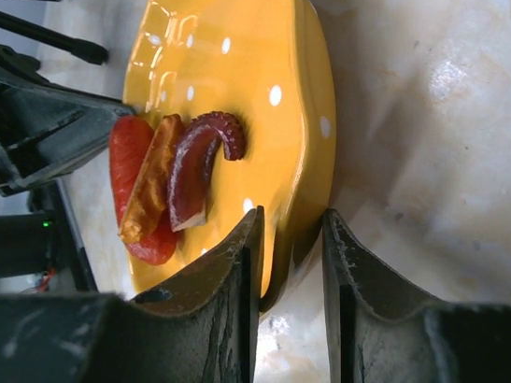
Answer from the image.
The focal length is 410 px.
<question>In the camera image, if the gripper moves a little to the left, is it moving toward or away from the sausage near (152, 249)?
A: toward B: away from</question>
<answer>A</answer>
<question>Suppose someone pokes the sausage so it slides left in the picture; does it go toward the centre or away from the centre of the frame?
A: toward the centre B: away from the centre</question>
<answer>B</answer>
